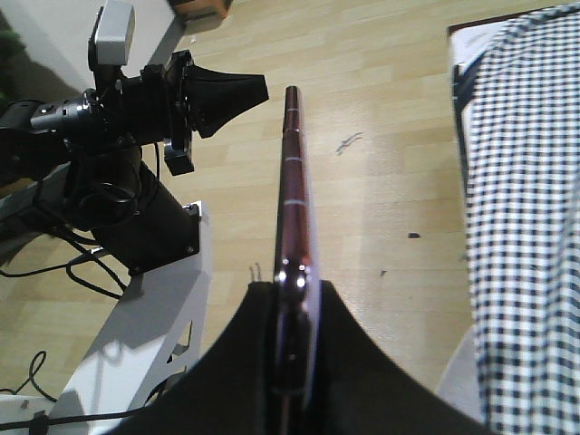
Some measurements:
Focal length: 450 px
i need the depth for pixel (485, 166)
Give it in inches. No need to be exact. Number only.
32
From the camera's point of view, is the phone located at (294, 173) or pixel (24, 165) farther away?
pixel (24, 165)
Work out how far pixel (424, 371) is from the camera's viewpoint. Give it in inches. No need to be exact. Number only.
45
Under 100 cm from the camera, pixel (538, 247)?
yes
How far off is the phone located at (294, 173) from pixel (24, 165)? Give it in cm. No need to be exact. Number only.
36
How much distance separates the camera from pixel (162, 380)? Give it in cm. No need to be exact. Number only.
45
